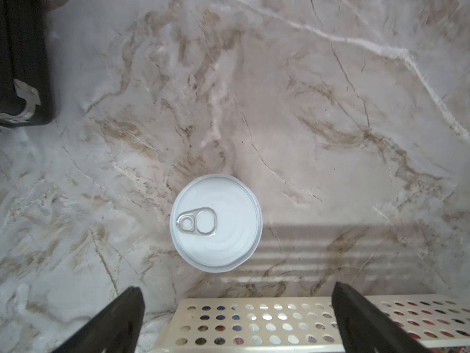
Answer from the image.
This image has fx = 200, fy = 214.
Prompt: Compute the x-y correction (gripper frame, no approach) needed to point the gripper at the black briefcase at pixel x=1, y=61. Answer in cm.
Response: Left 18.9 centimeters, up 9.9 centimeters.

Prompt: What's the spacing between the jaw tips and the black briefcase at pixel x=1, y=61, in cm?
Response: 24.5 centimeters.

